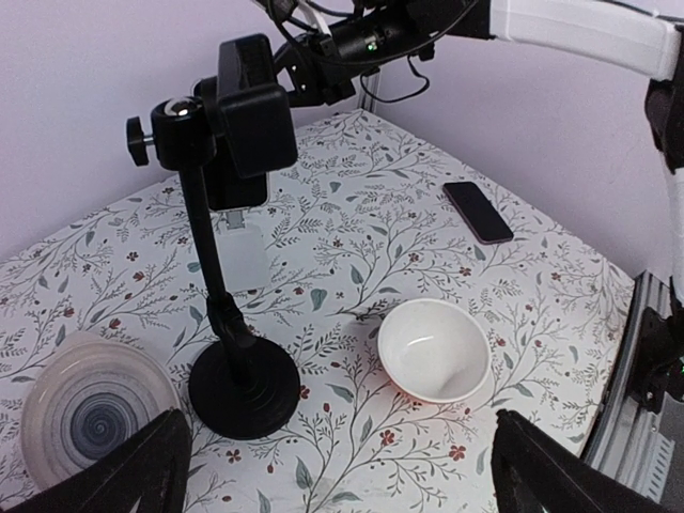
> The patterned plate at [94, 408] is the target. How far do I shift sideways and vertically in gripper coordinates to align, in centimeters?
To line the gripper up with the patterned plate at [94, 408] in its own frame, it should move 24.6 cm left and 17.8 cm down.
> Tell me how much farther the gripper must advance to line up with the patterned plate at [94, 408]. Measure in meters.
Still 0.128 m.
